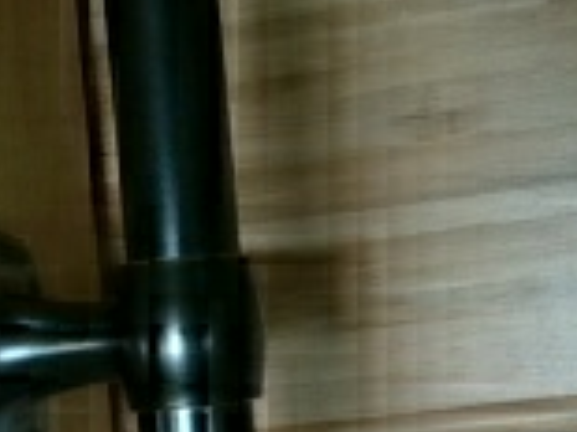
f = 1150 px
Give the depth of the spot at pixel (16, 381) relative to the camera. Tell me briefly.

Seen from the camera, the spot at pixel (16, 381) lies at a depth of 9.0 in.

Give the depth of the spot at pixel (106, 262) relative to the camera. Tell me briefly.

Seen from the camera, the spot at pixel (106, 262) lies at a depth of 12.0 in.

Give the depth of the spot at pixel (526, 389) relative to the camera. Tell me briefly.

Seen from the camera, the spot at pixel (526, 389) lies at a depth of 10.7 in.

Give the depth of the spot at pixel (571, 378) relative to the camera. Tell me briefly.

Seen from the camera, the spot at pixel (571, 378) lies at a depth of 10.6 in.

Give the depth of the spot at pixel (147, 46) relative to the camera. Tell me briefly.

Seen from the camera, the spot at pixel (147, 46) lies at a depth of 9.0 in.

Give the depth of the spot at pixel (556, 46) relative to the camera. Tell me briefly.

Seen from the camera, the spot at pixel (556, 46) lies at a depth of 10.8 in.

